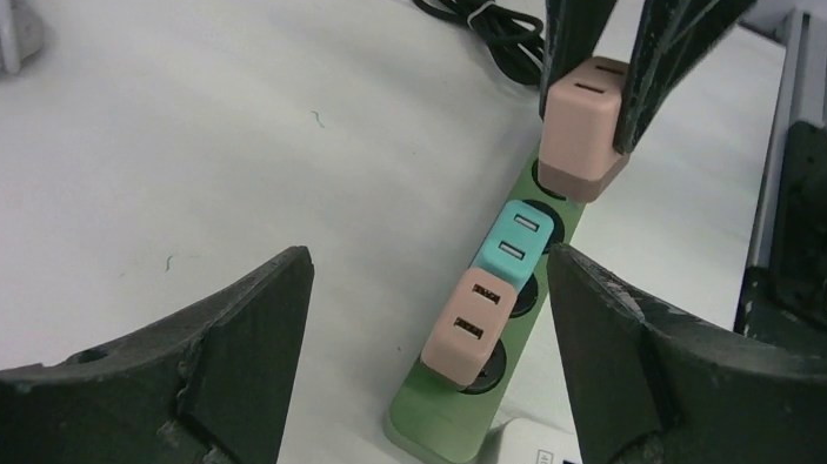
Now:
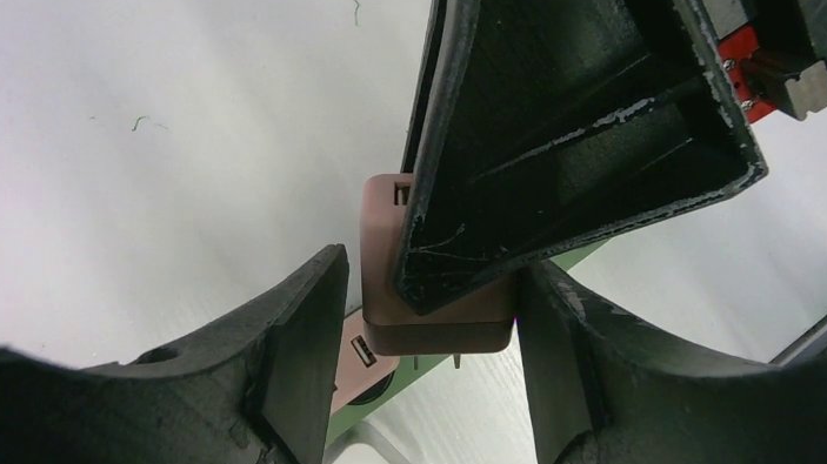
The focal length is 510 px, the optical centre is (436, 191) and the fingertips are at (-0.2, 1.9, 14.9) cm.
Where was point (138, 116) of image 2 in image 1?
[167, 257]
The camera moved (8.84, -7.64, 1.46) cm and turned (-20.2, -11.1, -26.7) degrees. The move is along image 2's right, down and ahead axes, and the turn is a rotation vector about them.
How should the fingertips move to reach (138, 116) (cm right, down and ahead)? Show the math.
In image 1: (167, 257)
Lens distortion: small
Without the rotation = (167, 257) rotated by (20.2, 11.1, 26.7) degrees = (310, -22)
Disparity in x = 310 - 138 = 172 px
Pixels from centre = 310 - 436 = -126 px
Depth = (focal length × move right - pixels from centre × move ahead) / disparity = (510 × 8.84 - (-126) × 1.46) / 172 = (4508.4 - (-183.96)) / 172 = 4692.36 / 172 = 27.3 cm
Right of the camera ≈ -16.1 cm
Down from the camera ≈ -4.1 cm
Offset = (right, down, depth) - fingertips = (-16.1, -4.1, 27.3) - (-0.2, 1.9, 14.9) = (-15.9, -6.0, 12.4) cm
If I closed now, would that point be between the fingertips? no
